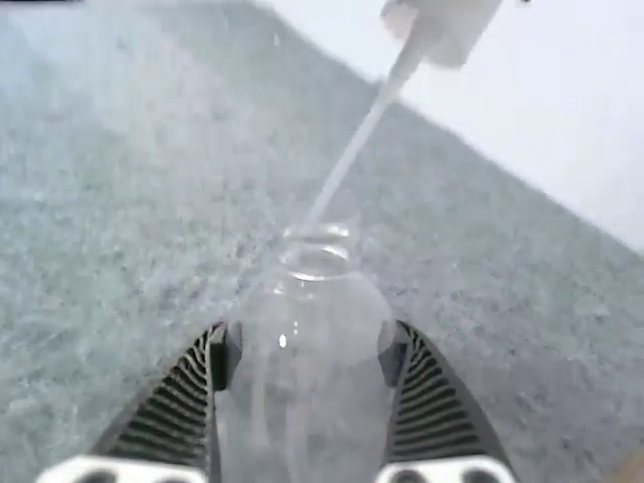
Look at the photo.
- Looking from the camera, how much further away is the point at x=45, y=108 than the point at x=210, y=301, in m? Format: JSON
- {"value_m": 0.077}
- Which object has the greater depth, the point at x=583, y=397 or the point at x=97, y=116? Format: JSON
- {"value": "point at x=97, y=116"}
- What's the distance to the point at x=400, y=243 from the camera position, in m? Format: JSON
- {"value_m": 0.311}
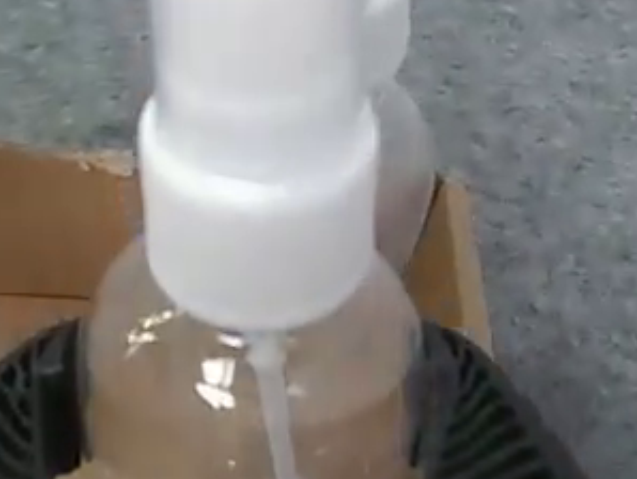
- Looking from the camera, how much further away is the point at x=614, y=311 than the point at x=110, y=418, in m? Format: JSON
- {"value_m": 0.133}
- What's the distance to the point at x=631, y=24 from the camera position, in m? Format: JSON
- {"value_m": 0.318}
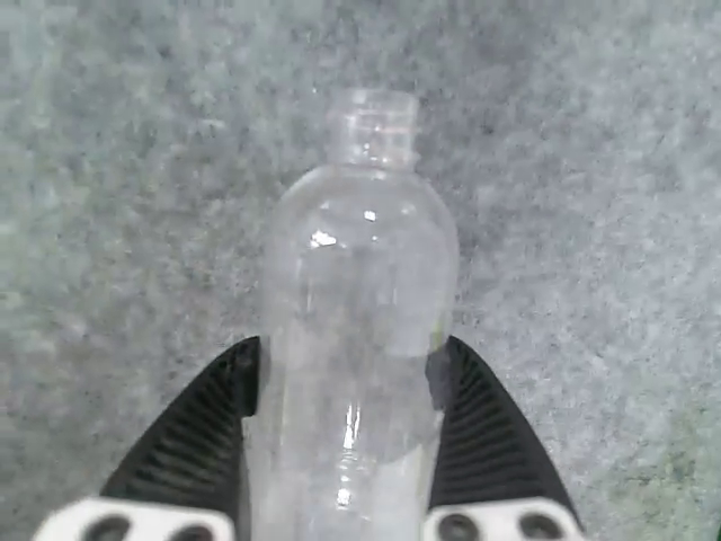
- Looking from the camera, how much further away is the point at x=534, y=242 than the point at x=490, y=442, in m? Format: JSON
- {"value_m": 0.087}
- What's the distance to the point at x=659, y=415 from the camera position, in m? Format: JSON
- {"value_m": 0.212}
